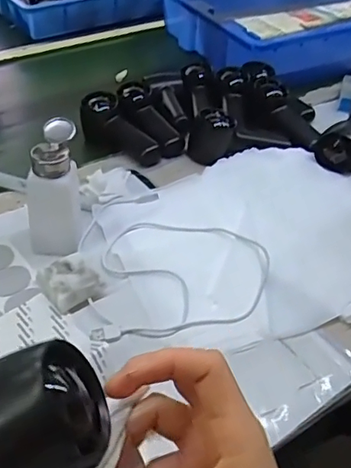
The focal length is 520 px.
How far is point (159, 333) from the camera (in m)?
0.551
